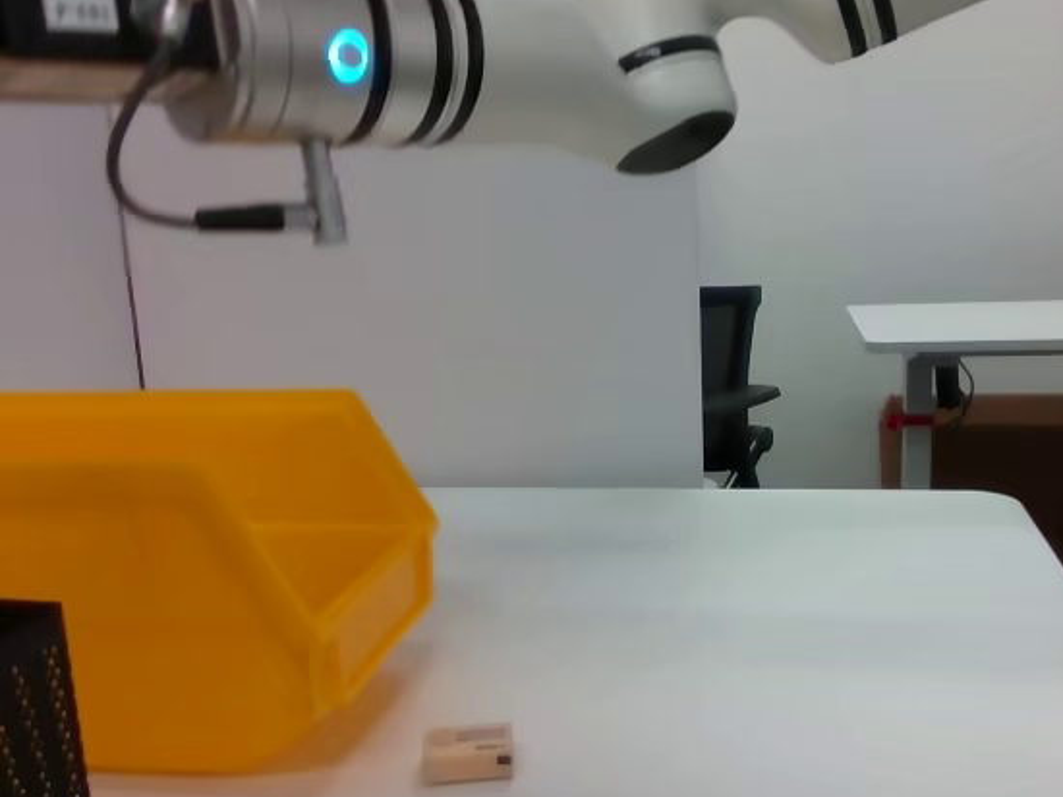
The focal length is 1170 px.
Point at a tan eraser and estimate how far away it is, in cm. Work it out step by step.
Location: (460, 755)
Endpoints: (423, 757), (514, 751)
Apparent size = √((514 - 423)² + (757 - 751)²) = 91 px
Physical size ≈ 3.2 cm
Distance from the camera = focal length × physical size / apparent size = 1170 × 3.2 / 91 = 41.1 cm
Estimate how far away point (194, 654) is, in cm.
40.8
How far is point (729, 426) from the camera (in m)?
1.797
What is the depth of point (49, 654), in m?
0.283
